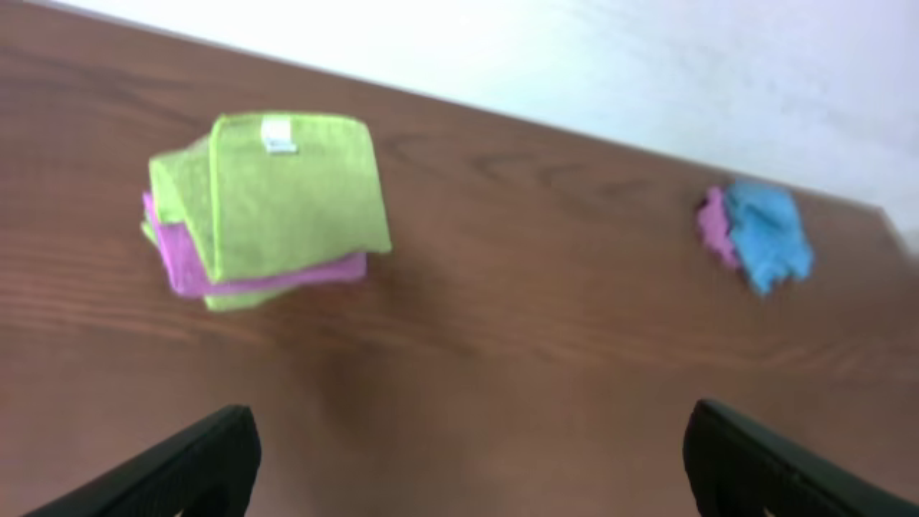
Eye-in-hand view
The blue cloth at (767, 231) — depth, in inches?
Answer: The blue cloth at (767, 231) has a depth from the camera of 25.5in.
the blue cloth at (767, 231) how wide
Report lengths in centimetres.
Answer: The breadth of the blue cloth at (767, 231) is about 9.9cm.
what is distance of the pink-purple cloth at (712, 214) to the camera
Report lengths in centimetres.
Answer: The range from the camera to the pink-purple cloth at (712, 214) is 66.7cm.
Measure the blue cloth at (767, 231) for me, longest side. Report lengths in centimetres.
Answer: A ruler laid along the blue cloth at (767, 231) would read about 15.0cm.
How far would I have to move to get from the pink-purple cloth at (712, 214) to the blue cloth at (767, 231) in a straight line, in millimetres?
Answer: The distance of the pink-purple cloth at (712, 214) from the blue cloth at (767, 231) is about 74mm.
